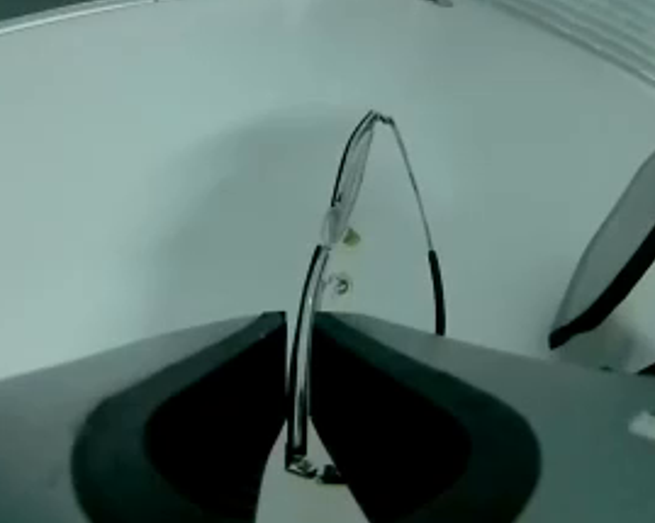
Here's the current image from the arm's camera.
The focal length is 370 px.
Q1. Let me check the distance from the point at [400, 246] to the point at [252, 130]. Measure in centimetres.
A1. 11.2 cm.

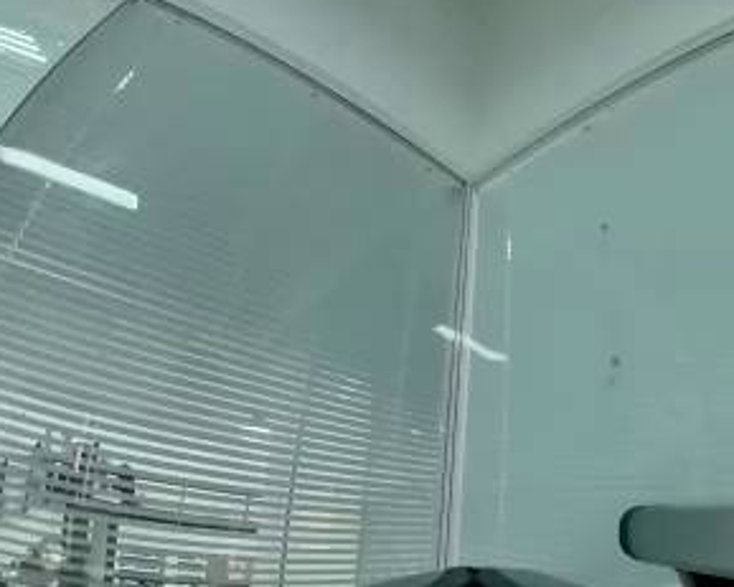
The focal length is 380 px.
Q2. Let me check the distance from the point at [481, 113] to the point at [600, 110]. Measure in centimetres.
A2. 67.3 cm.

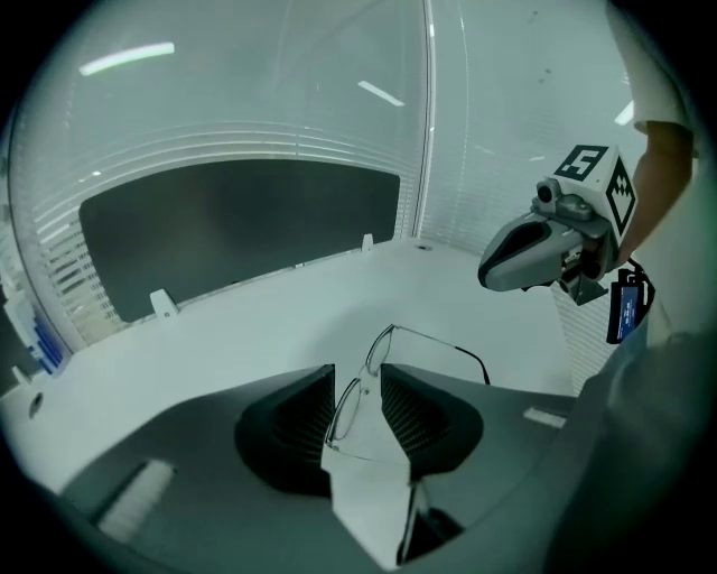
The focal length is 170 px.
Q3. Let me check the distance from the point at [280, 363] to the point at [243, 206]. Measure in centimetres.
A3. 29.1 cm.

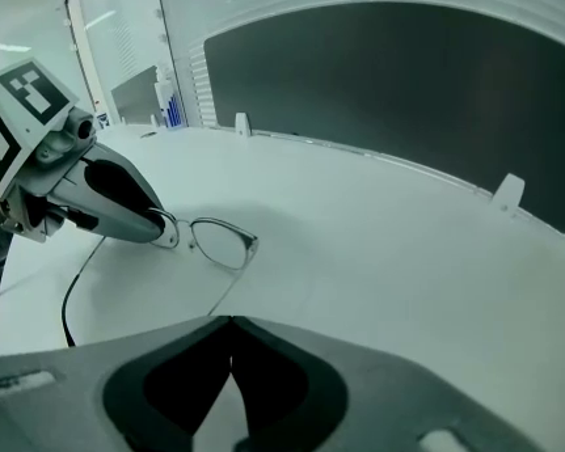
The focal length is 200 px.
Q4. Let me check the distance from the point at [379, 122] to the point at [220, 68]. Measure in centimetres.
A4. 39.2 cm.

